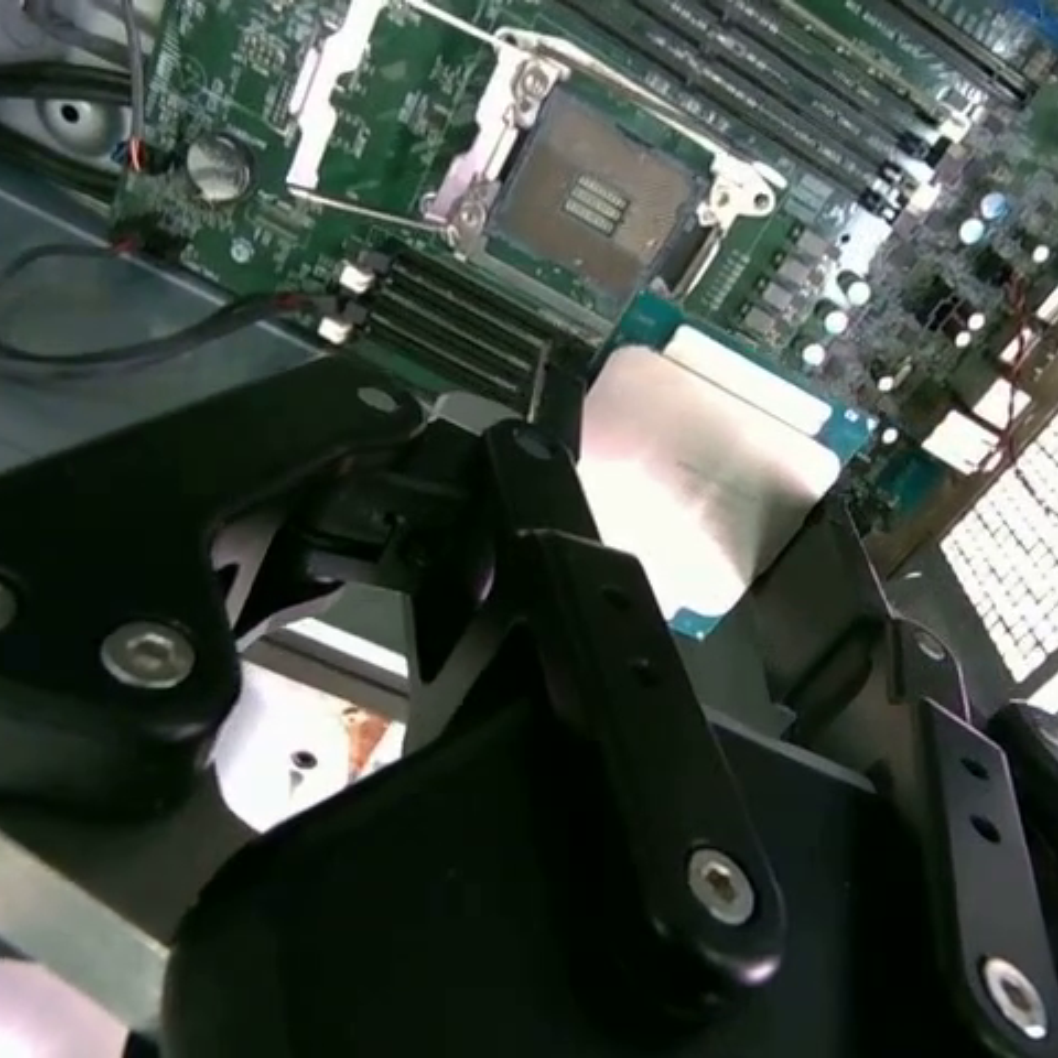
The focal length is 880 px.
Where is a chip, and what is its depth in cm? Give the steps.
Pixel: (596, 203)
Edge pixels: (519, 159), (673, 239)
Span in the image = √((673 - 519)² + (239 - 159)²) = 174 px
Real span ≈ 5.7 cm
Distance from the camera = focal length · real span / span in the image = 880 · 5.7 / 174 = 28.8 cm
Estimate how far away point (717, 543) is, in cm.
15.0
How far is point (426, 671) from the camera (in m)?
0.11
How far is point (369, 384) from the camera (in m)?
0.11
